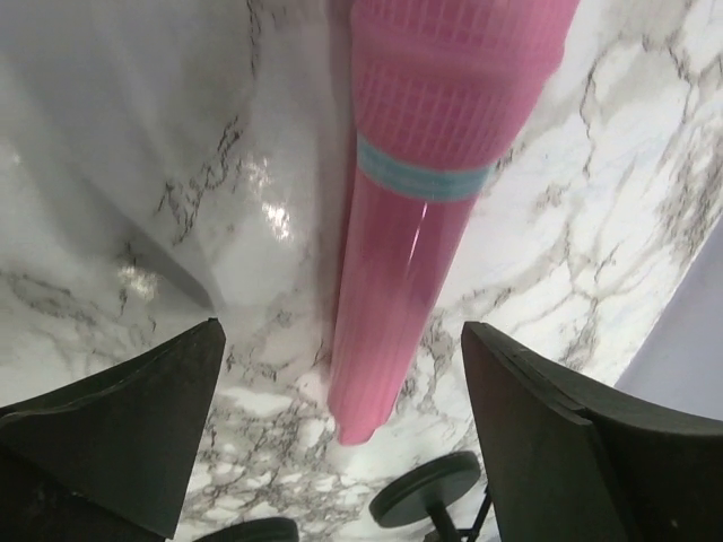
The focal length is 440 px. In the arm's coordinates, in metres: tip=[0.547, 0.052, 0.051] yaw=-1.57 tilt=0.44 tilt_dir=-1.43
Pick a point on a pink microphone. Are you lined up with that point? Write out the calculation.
Pink microphone: at (424, 203)
Where the gripper would land: (317, 280)
Gap right in the image ≈ 0.028 m
Gap up in the image ≈ 0.043 m
Image right, in the arm's axes = (cos(yaw), sin(yaw)) = (cos(-1.57), sin(-1.57)) = (0.001, -1.000)
Image up, in the arm's axes = (-sin(yaw), cos(yaw)) = (1.000, 0.001)
Move = gap right × image right + gap up × image up = 0.028 × (0.001, -1.000) + 0.043 × (1.000, 0.001) = (0.043, -0.028) m
Target = tip + move = (0.547, 0.052) + (0.043, -0.028) = (0.590, 0.024) m
Length of the move = √(0.043² + (-0.028)²) = 0.051 m
Lined up (within 0.02 m)? 0.051 ≥ 0.02, so no
